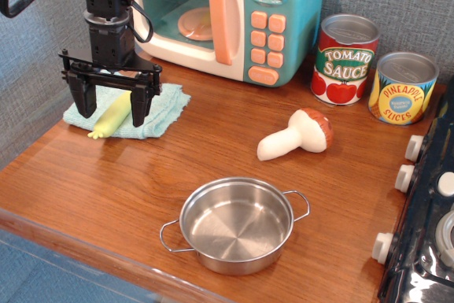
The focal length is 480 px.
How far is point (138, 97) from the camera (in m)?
0.482
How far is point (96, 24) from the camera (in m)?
0.433
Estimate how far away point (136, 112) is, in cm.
49.4
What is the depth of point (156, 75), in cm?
47.8
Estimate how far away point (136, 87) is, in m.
0.475
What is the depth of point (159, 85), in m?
0.485
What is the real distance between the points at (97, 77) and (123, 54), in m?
0.039
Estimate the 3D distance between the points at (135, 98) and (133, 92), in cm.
0.7
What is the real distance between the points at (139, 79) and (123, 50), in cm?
3.0
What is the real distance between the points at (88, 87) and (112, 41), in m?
0.071
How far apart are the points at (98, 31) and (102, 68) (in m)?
0.036
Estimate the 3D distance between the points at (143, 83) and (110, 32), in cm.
5.6
